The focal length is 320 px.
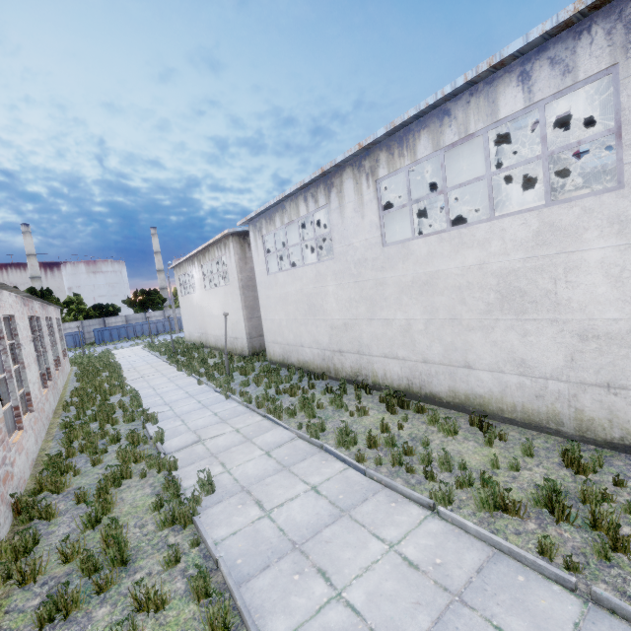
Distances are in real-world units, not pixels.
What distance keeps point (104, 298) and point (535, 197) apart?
84.0 m

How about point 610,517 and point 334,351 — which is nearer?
point 610,517

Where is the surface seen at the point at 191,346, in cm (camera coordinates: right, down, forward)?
(-1106, 278, 2820)

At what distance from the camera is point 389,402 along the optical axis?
375 inches

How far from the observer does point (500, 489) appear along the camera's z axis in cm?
501

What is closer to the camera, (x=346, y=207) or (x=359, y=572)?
(x=359, y=572)

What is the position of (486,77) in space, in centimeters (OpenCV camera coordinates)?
(376, -523, 693)

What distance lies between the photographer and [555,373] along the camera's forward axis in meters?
6.75

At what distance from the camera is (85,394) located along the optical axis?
15.4 metres

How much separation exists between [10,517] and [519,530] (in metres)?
9.31

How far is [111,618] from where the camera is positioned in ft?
13.3

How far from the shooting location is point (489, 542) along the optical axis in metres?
4.42

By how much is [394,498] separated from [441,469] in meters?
1.21

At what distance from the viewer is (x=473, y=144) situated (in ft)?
38.8

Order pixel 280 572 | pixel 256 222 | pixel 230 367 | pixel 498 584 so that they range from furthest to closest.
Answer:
pixel 230 367
pixel 256 222
pixel 280 572
pixel 498 584

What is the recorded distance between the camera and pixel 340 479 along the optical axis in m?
6.37

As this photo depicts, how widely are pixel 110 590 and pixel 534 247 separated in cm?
953

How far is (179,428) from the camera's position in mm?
10156

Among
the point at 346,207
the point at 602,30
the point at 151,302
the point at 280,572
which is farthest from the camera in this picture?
the point at 151,302

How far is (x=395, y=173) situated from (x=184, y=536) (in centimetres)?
998

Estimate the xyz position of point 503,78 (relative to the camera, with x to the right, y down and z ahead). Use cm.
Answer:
(399, -504, 670)

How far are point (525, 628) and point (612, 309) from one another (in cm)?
538

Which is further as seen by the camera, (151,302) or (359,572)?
(151,302)
